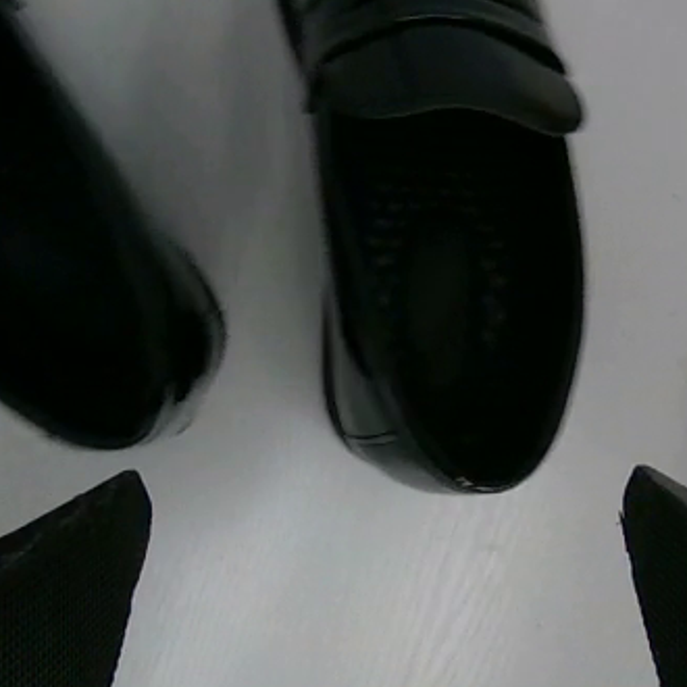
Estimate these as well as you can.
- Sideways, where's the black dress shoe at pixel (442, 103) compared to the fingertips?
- Right by 0.016 meters.
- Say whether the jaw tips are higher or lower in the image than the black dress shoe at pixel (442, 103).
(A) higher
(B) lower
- (B) lower
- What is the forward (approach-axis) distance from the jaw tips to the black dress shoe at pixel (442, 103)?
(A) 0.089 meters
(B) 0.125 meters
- (B) 0.125 meters
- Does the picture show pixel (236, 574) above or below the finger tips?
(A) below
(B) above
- (A) below
